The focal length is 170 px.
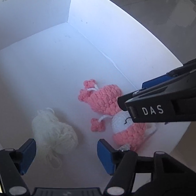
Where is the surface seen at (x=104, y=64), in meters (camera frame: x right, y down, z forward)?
(0.013, -0.066, 0.324)

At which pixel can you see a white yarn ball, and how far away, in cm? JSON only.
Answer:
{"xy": [53, 132], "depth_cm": 19.5}

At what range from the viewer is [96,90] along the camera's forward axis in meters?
0.25

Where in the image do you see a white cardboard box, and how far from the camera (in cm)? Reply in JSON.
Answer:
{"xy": [22, 15], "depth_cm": 25.3}

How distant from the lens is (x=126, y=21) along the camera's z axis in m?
0.25

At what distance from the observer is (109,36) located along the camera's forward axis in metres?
0.30

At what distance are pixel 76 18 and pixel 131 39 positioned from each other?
0.472 ft

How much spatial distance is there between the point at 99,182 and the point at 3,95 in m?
0.20

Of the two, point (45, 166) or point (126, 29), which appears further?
point (126, 29)

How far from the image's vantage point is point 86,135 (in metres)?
0.25

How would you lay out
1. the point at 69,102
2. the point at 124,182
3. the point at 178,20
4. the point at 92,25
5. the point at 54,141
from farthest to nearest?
the point at 178,20, the point at 92,25, the point at 69,102, the point at 54,141, the point at 124,182

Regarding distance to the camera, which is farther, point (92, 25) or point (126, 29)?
point (92, 25)

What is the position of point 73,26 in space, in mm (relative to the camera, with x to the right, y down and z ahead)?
(-52, -164, 353)

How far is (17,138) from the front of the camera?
217mm

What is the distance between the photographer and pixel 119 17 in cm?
25.3

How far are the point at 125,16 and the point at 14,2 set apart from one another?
0.19 meters

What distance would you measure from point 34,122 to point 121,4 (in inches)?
31.88

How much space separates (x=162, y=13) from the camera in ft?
2.87

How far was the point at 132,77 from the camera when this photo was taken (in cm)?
31.3
